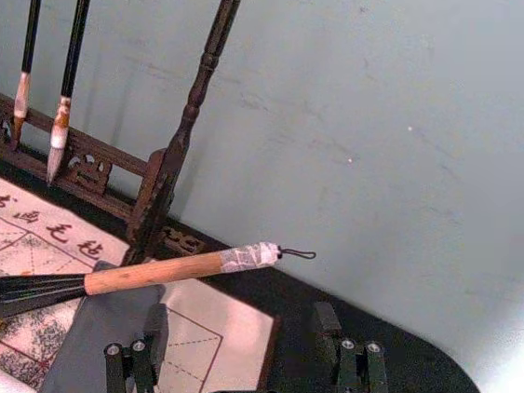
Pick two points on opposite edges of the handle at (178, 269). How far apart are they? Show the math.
Actual size: about 11.5 cm
Edge pixels: (85, 286), (279, 251)
Size in pixels = sqrt((279 - 85)^2 + (286 - 251)^2) = 197 px
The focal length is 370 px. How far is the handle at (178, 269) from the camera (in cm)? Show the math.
Depth = focal length * actual size / size in pixels = 370 * 11.5 / 197 = 21.6 cm
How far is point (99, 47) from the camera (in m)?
0.416
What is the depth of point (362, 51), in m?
0.344
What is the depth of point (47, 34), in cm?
42.8
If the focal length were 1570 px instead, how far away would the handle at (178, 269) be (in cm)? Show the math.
Depth = focal length * actual size / size in pixels = 1570 * 11.5 / 197 = 91.6 cm
